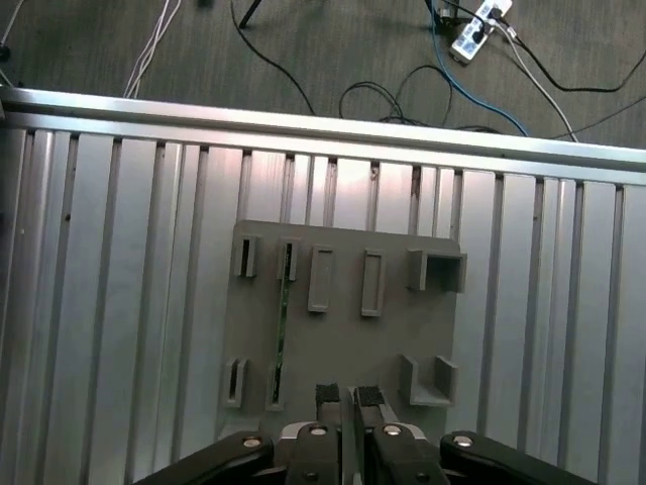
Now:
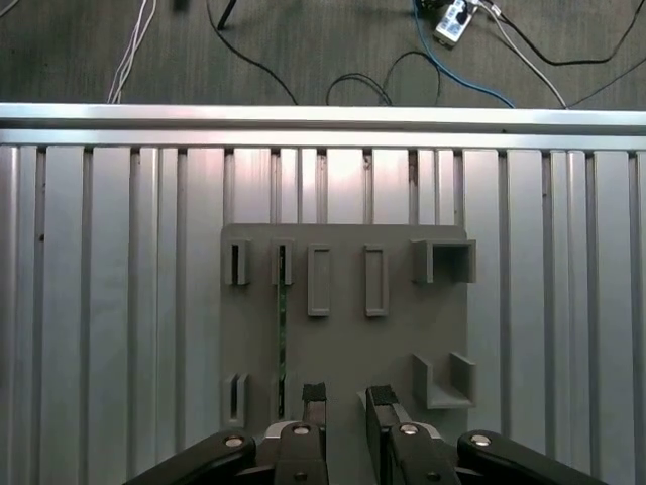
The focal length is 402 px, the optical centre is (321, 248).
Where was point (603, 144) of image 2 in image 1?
[593, 176]
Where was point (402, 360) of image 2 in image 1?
[390, 359]
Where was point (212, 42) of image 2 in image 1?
[233, 40]
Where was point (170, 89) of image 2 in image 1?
[188, 82]
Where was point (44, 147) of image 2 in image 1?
[77, 134]
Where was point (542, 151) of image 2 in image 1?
[536, 177]
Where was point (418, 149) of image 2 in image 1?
[422, 165]
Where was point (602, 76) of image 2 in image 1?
[609, 105]
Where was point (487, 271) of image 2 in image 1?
[476, 284]
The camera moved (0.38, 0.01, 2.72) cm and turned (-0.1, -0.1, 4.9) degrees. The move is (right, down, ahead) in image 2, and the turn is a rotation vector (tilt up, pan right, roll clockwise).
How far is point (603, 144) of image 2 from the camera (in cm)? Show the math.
Same point in image 1: (593, 176)
Lens distortion: small
Corrected for the turn = (593, 176) rotated by (0.1, 0.1, -4.9) degrees = (587, 152)
Disparity in x = 587 - 603 = -16 px
Pixels from centre = 587 - 321 = 266 px
Depth = (focal length * move right - pixels from centre * move ahead) / disparity = (402 * 0.38 - 266 * 2.72) / (-16) = (152.76 - 723.52) / (-16) = -570.76 / (-16) = 35.7 cm
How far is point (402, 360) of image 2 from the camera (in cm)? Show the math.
Same point in image 1: (390, 359)
Lens distortion: small
Corrected for the turn = (390, 359) rotated by (0.1, 0.1, -4.9) degrees = (400, 352)
Disparity in y = 352 - 360 = -8 px, too small to triangulate
Depth by eye ~ 33.3 cm
